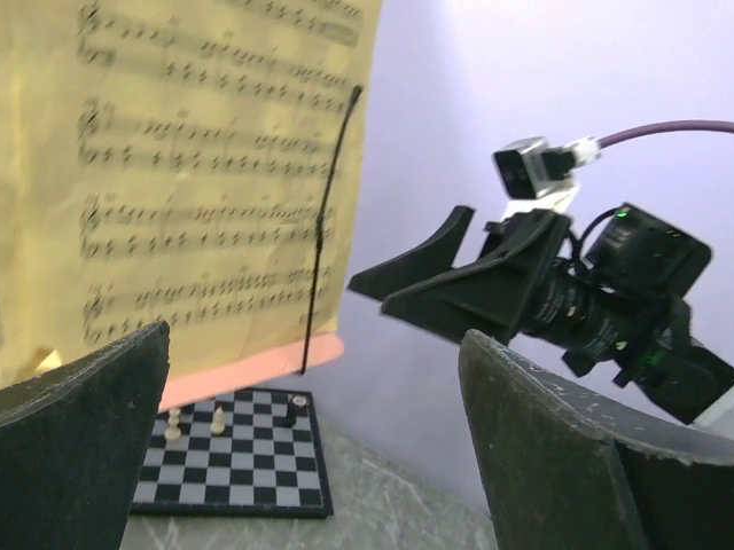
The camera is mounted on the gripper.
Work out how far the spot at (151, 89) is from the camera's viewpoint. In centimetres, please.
22.2
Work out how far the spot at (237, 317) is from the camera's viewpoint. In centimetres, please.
29.1
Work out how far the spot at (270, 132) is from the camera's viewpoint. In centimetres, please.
28.0
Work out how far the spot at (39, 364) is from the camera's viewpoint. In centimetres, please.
20.5
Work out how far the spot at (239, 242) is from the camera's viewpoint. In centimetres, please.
28.1
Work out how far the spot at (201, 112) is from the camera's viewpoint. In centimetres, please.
24.4
